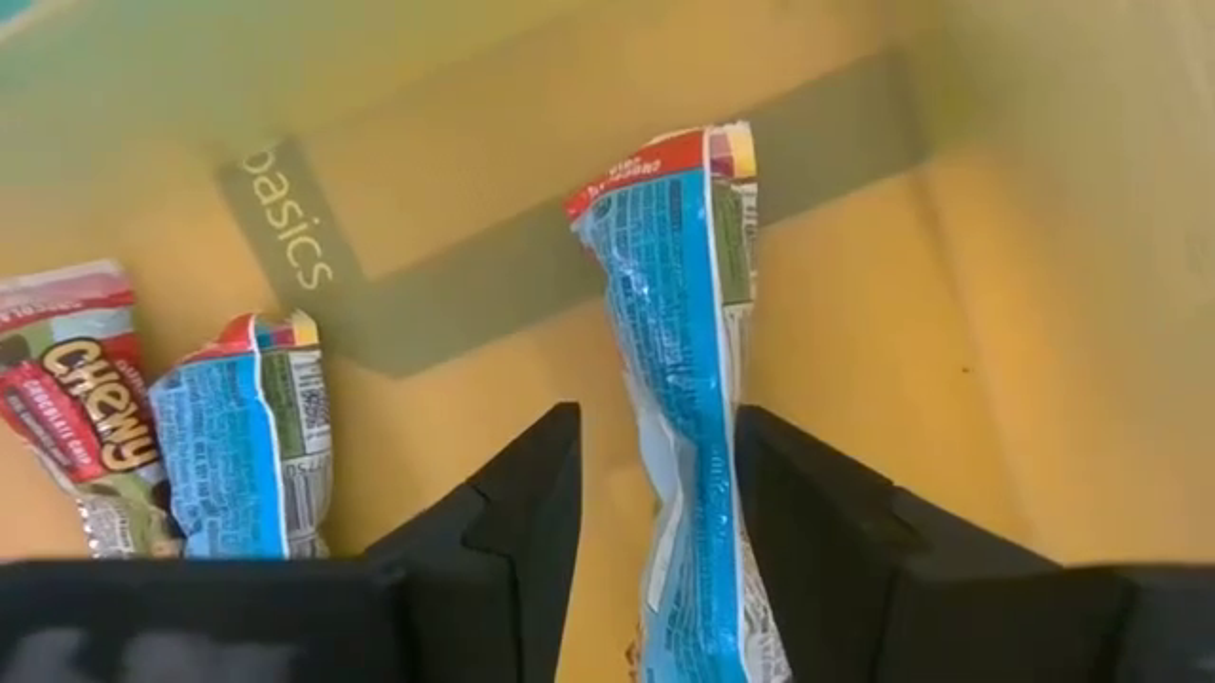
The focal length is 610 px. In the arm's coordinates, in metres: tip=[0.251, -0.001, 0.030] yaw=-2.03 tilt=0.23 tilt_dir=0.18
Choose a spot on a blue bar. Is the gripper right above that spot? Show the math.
Blue bar: at (676, 380)
Going straight down, the gripper lands at: (669, 419)
Offset right in the image ≈ 0.001 m
Offset up in the image ≈ 0.007 m
Image right, in the arm's axes = (cos(yaw), sin(yaw)) = (cos(-2.03), sin(-2.03)) = (-0.443, -0.896)
Image up, in the arm's axes = (-sin(yaw), cos(yaw)) = (0.896, -0.443)
Move = offset right · image right + offset up · image up = 0.001 · (-0.443, -0.896) + 0.007 · (0.896, -0.443) = (0.006, -0.004) m
Goal = tip + move = (0.251, -0.001) + (0.006, -0.004) = (0.257, -0.005) m
Length of the move = √(0.006² + (-0.004)²) = 0.007 m
Lined up (within 0.02 m)? 0.007 < 0.02, so yes
